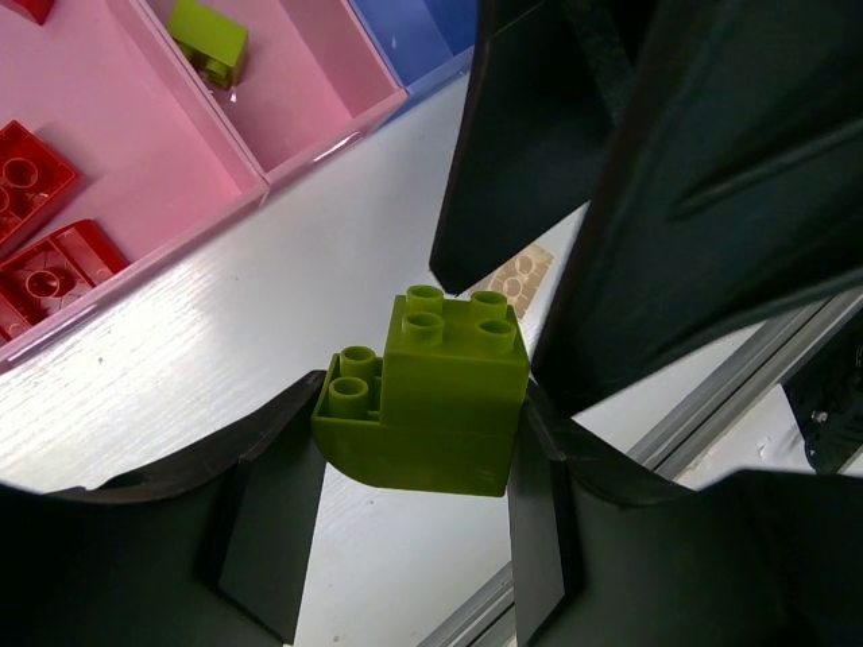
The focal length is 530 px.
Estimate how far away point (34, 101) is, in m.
0.245
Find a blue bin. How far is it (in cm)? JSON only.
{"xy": [424, 39], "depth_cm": 30.6}
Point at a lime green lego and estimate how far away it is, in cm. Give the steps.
Location: (421, 417)
Endpoints: (411, 488), (431, 287)
Apparent size = sqrt((431 - 411)**2 + (488 - 287)**2) = 202 px
Real size ~ 5.0 cm
Depth = focal length * real size / apparent size = 530 * 5.0 / 202 = 13.1 cm
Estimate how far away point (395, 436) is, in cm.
12.2
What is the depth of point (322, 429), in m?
0.122
